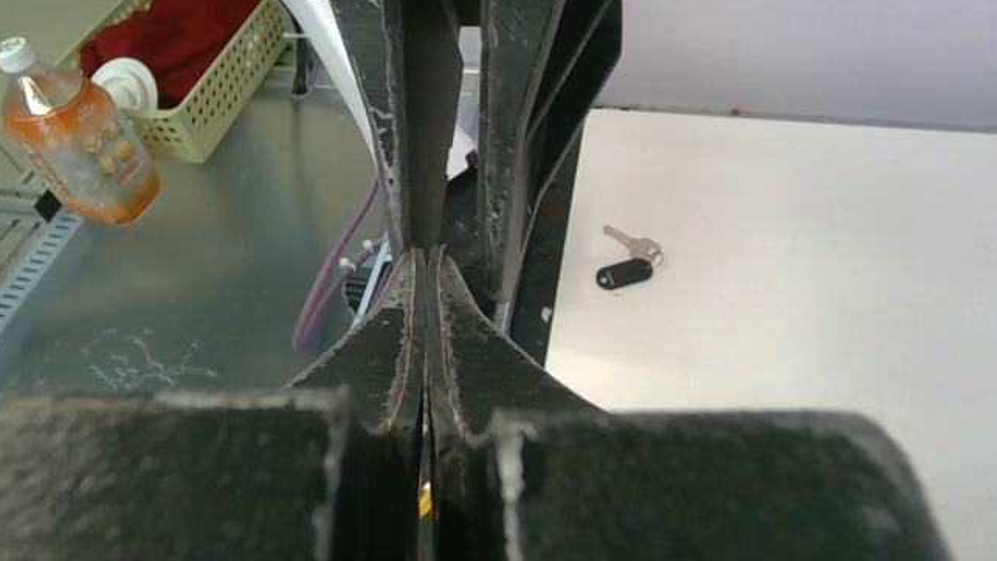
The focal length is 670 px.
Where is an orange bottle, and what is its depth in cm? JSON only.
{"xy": [64, 121], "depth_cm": 59.1}
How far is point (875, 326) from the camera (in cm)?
51.0
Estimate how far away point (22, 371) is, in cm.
58.8
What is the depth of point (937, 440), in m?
0.450
